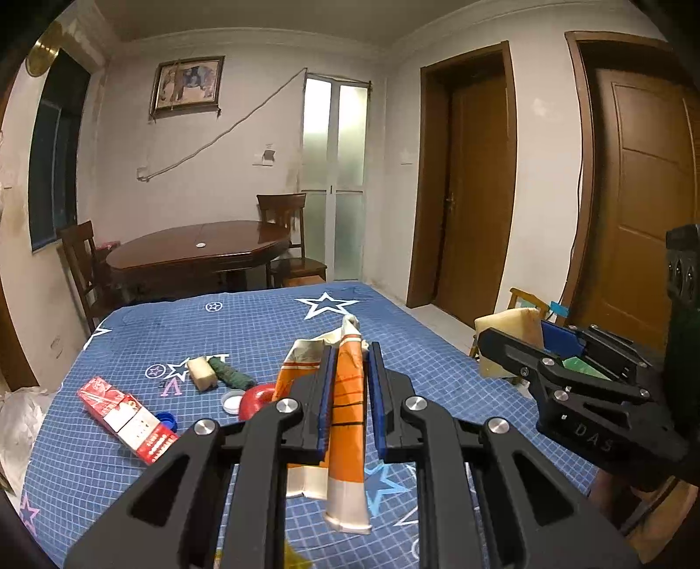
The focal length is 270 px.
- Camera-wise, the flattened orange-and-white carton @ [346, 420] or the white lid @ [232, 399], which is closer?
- the flattened orange-and-white carton
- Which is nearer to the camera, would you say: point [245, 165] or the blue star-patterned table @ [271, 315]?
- the blue star-patterned table @ [271, 315]
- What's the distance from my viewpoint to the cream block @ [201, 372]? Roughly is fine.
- 306 mm
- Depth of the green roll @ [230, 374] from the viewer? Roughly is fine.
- 327 mm
